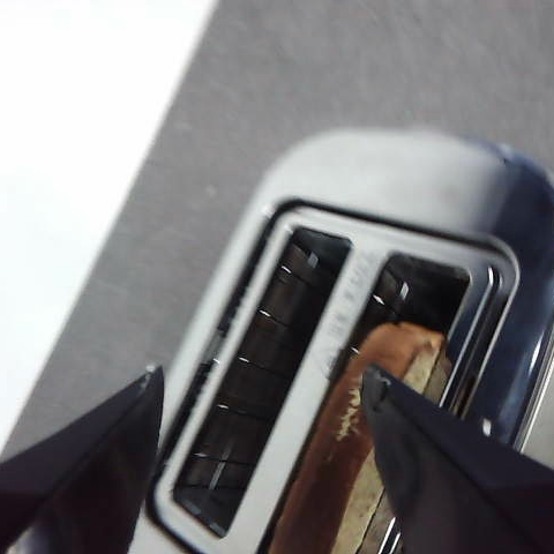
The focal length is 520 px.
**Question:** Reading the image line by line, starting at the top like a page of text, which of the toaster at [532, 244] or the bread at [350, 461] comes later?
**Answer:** the bread

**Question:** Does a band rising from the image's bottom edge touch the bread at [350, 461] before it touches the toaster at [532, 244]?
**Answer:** yes

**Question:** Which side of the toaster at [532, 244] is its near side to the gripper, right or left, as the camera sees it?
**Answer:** left

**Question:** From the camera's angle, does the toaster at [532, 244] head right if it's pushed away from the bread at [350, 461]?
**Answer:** yes

